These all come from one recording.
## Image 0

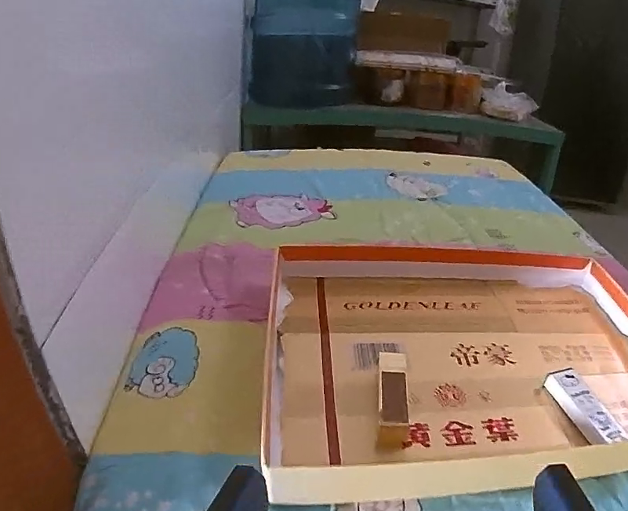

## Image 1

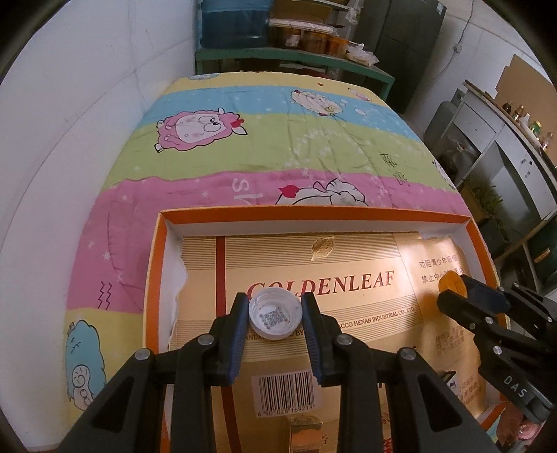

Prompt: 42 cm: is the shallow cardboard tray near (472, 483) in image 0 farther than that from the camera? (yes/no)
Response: no

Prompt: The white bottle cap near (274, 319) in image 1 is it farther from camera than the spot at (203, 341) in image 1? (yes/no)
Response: yes

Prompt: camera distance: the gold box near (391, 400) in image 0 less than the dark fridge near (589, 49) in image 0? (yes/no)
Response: yes

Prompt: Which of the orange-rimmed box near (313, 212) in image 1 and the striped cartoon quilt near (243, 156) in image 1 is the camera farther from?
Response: The striped cartoon quilt is the farther one.

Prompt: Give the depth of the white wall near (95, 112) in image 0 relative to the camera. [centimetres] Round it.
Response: About 29 cm from the camera.

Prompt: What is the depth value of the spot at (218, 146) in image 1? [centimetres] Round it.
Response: 21 cm, roughly.

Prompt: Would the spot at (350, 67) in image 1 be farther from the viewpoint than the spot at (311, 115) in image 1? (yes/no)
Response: yes

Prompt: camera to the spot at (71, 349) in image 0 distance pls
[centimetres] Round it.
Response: It's 25 cm away.

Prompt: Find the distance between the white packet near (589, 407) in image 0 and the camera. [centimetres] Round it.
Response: It's 26 cm away.

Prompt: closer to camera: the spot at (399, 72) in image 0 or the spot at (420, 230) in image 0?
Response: The spot at (420, 230) in image 0 is the nearer one.

